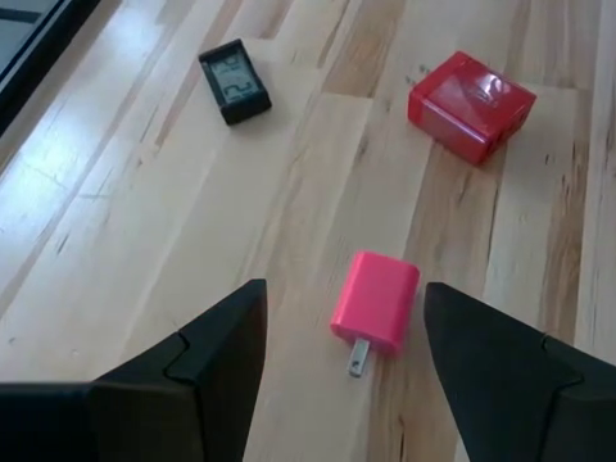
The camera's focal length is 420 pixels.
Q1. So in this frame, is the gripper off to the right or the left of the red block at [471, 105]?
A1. Left.

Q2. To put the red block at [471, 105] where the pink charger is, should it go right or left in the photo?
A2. Left.

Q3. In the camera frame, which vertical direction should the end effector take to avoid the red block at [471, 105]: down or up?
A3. Down.

